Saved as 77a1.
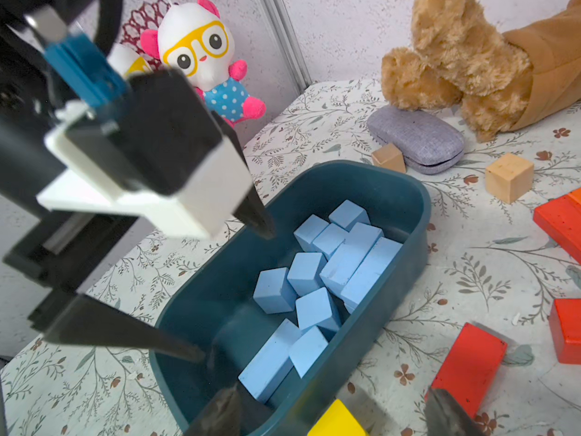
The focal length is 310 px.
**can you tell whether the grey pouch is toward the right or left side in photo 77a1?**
right

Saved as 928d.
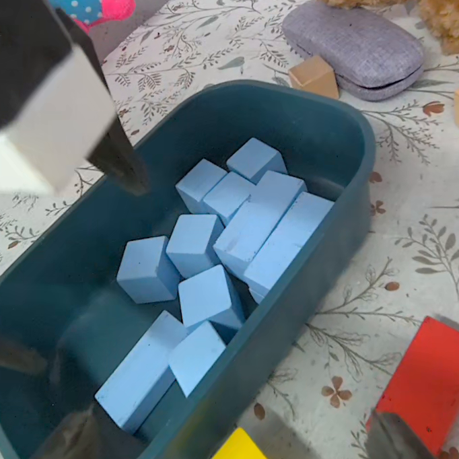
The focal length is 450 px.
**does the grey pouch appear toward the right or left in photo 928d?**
right

